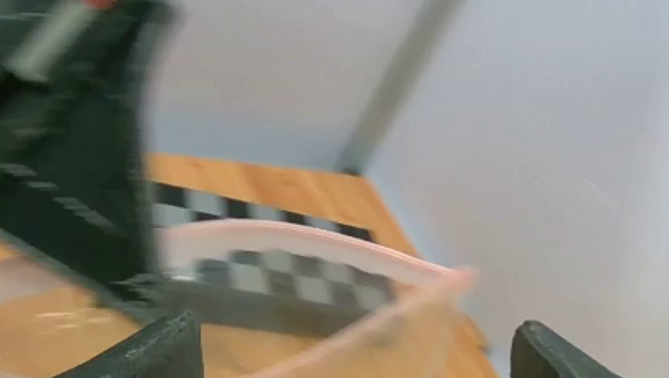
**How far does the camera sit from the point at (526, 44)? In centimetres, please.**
The depth is 84.5 centimetres.

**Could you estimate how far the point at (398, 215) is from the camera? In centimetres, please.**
About 100.2 centimetres.

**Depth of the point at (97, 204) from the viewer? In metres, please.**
Around 0.248 metres.

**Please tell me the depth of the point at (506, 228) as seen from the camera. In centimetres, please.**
84.3 centimetres or so.

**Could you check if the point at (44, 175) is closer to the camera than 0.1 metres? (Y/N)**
N

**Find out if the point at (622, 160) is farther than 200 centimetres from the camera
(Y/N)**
N

